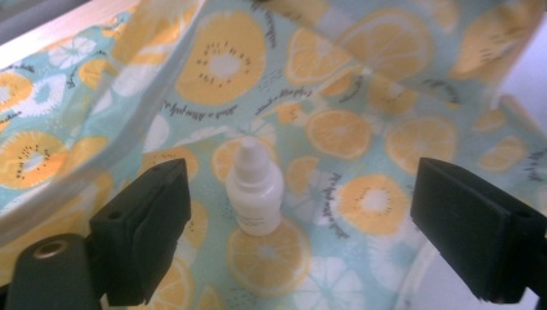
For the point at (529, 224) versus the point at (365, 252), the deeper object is the point at (365, 252).
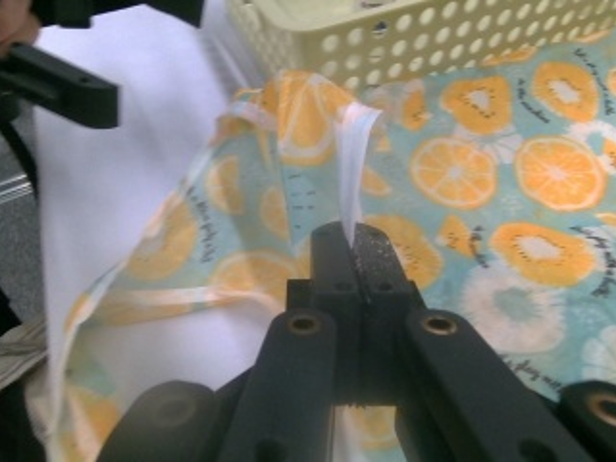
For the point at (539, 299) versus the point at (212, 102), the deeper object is the point at (212, 102).
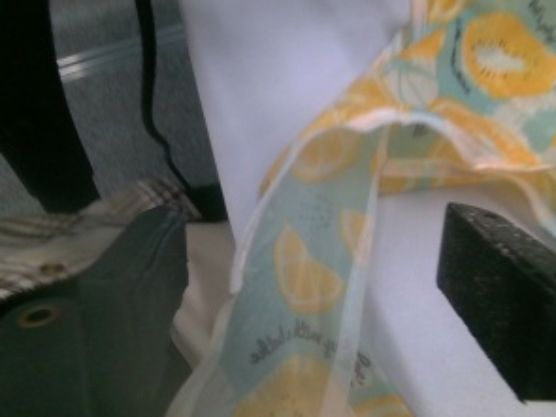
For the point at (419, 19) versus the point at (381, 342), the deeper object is the point at (419, 19).
